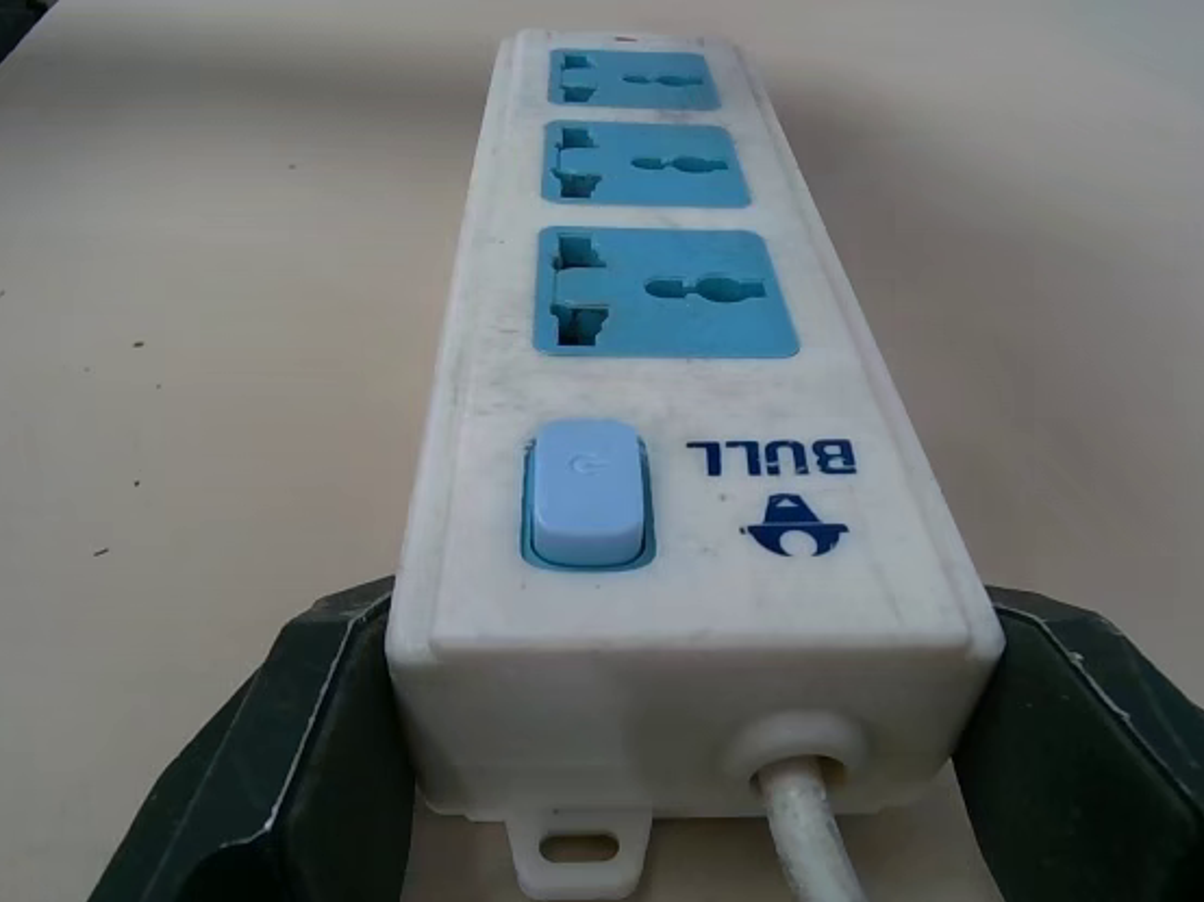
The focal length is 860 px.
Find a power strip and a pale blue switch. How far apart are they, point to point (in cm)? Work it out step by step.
Power strip: pixel (687, 570), depth ~ 7.7 cm
Pale blue switch: pixel (585, 461), depth ~ 8.1 cm
Gap in the image plane ~ 1.4 cm
Depth gap = 8.1 - 7.7 = 0.4 cm
Straight-line distance = sqrt(gap in the image plane**2 + depth gap**2) = sqrt(1.4**2 + 0.4**2) = 1.5 cm
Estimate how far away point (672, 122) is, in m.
0.149
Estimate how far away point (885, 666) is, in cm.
7.4
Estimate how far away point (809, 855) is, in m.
0.075
